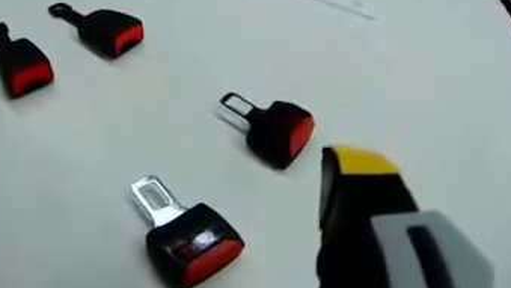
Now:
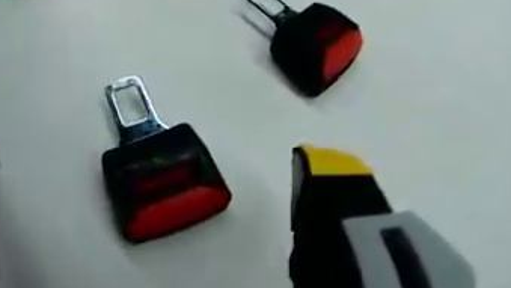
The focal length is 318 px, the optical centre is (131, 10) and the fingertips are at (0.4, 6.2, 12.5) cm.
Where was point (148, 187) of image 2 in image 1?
[190, 249]
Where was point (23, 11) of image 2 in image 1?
[32, 124]
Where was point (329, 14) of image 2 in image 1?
[288, 108]
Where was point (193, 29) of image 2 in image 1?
[183, 131]
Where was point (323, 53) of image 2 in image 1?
[288, 137]
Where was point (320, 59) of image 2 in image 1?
[286, 142]
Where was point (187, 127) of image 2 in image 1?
[203, 205]
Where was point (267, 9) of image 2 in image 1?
[240, 110]
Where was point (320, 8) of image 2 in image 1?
[281, 104]
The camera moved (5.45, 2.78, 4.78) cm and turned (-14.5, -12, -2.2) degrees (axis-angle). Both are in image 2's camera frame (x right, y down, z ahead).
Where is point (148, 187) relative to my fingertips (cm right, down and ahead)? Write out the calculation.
Same point in image 1: (190, 249)
Lens distortion: too large to triangulate
Depth by eye ≈ 11.6 cm
Right of the camera ≈ 0.7 cm
Down from the camera ≈ 7.2 cm
From the fingertips = (right, down, depth) - fingertips = (0.7, 7.2, 11.6) - (0.4, 6.2, 12.5) = (0.3, 1.0, -0.9) cm
If I closed now, would that point be between the fingertips? maybe
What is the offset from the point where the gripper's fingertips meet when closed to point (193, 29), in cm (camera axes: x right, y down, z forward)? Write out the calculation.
Same point in image 1: (183, 131)
Lens distortion: small
Without the rotation = (183, 131) rotated by (14.5, 12, 2.2) degrees = (246, 52)
Shift in x = 246 - 193 = 53 px
Pixels from centre = 246 - 131 = 115 px
Depth = (focal length · move right - pixels from centre · move ahead) / shift = (318 · 5.45 - 115 · 4.78) / 53 = (1733.1 - 549.7) / 53 = 1183.4 / 53 = 22.3 cm
Right of the camera = (x - centre x) · depth / focal length = (193 - 131) · 22.3 / 318 = 4.3 cm
Down from the camera = (y - centre y) · depth / focal length = (29 - 10) · 22.3 / 318 = 1.3 cm
From the fingertips = (right, down, depth) - fingertips = (4.3, 1.3, 22.3) - (0.4, 6.2, 12.5) = (3.9, -4.9, 9.8) cm
If I closed now, would that point be between the fingertips? no
